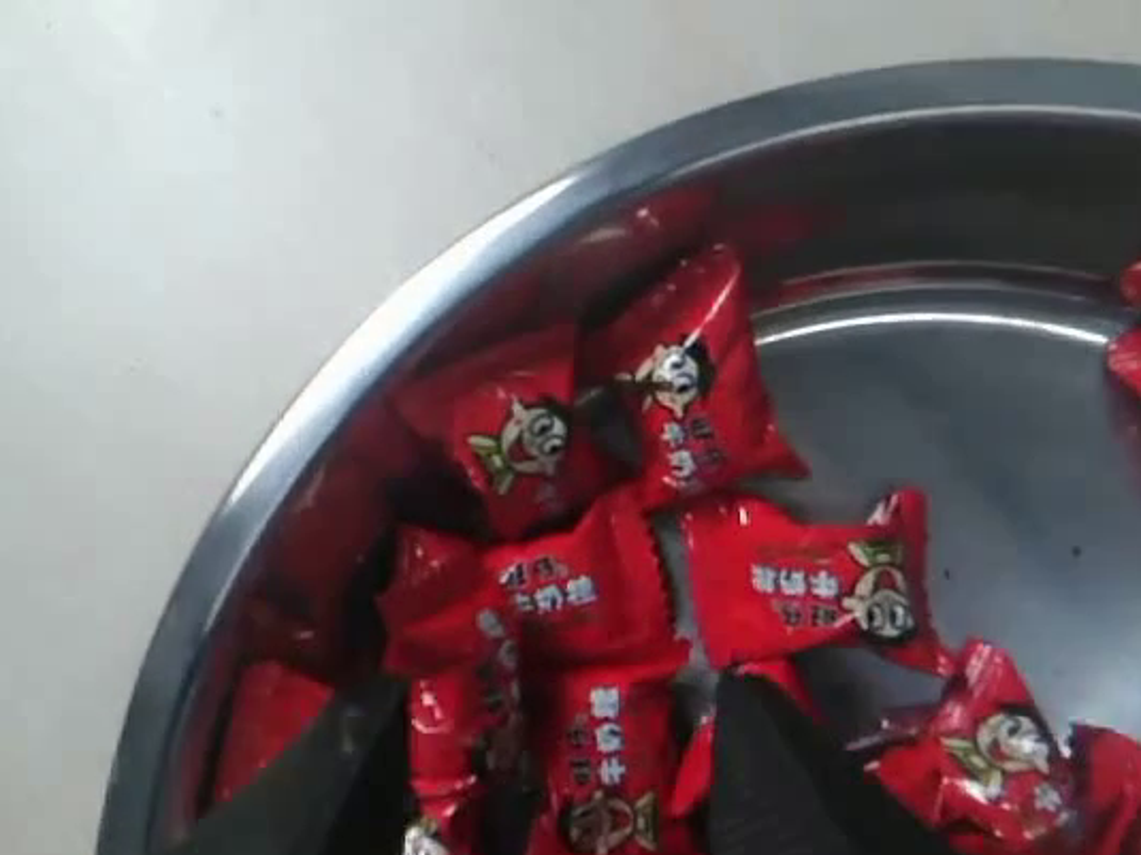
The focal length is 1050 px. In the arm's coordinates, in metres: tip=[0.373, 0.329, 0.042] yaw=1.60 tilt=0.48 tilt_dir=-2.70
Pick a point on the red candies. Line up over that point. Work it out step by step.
Red candies: pixel (608, 779)
Where the gripper would land: (610, 699)
Error right in the image ≈ 0.001 m
Error up in the image ≈ -0.012 m
Image right, in the arm's axes = (cos(yaw), sin(yaw)) = (cos(1.60), sin(1.60)) = (-0.029, 1.000)
Image up, in the arm's axes = (-sin(yaw), cos(yaw)) = (-1.000, -0.029)
Move = error right × image right + error up × image up = 0.001 × (-0.029, 1.000) + (-0.012) × (-1.000, -0.029) = (0.012, 0.001) m
New position = tip + move = (0.373, 0.329) + (0.012, 0.001) = (0.385, 0.330) m
Distance to move = √(0.012² + 0.001²) = 0.012 m
Lined up before the move (within 0.02 m)? 0.012 < 0.02, so yes
